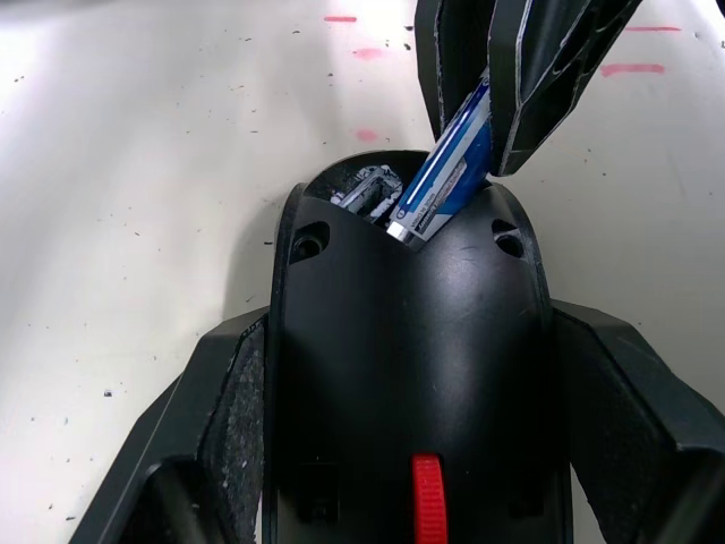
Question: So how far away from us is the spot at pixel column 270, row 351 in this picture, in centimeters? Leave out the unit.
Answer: 8.4

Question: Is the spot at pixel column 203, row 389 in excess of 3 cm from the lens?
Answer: Yes.

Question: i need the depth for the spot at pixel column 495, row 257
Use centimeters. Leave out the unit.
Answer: 9.1

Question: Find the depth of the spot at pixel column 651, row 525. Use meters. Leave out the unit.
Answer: 0.059

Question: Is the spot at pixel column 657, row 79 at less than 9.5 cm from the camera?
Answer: No.

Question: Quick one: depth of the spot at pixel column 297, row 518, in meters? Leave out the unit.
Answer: 0.075

